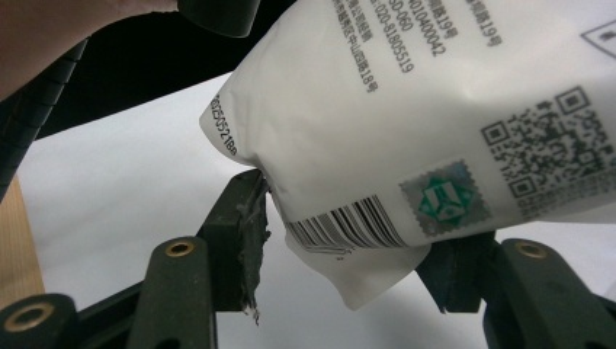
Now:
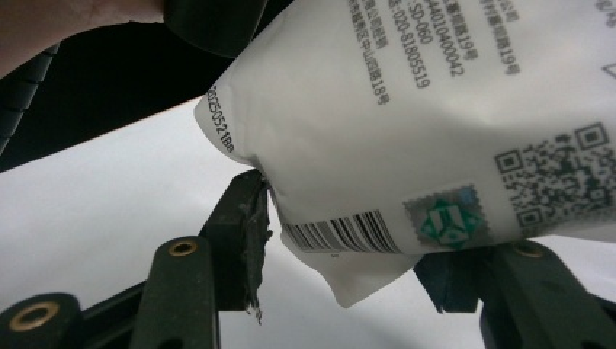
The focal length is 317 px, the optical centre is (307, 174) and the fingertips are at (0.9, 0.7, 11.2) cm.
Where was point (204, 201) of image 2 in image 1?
[224, 167]
